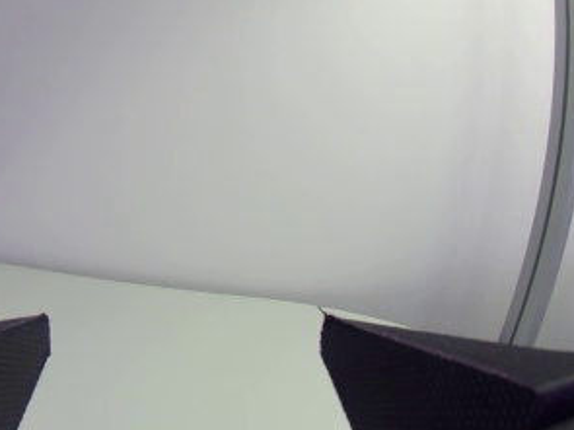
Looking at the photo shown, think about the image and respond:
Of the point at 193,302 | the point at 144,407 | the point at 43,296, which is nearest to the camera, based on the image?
the point at 144,407

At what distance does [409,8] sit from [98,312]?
0.767 meters

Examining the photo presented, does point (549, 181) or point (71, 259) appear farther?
point (71, 259)

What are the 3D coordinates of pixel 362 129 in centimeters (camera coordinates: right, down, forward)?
(14.2, -15.4, 79.4)

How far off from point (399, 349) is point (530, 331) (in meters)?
0.718

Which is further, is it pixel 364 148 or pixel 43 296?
pixel 364 148

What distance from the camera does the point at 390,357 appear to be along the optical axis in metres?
0.085

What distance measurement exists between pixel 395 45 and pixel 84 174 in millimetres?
619

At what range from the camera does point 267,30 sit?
727 mm

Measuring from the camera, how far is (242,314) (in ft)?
2.383

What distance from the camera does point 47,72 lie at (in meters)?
0.674

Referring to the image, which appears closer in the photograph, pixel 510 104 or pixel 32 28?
pixel 32 28

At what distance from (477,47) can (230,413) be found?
79.1cm

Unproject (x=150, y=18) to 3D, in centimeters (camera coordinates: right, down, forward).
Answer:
(-22.3, -34.3, 68.7)

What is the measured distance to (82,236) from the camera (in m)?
0.752

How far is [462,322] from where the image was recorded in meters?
0.931

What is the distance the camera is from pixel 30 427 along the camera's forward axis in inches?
13.59

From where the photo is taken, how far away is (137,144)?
0.733 m

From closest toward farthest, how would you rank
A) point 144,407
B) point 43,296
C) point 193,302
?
1. point 144,407
2. point 43,296
3. point 193,302

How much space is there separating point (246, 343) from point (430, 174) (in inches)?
18.90

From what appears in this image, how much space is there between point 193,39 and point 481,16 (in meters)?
0.582

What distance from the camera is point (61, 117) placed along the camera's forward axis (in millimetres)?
698

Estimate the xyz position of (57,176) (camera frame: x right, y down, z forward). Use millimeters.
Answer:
(-410, -71, 719)
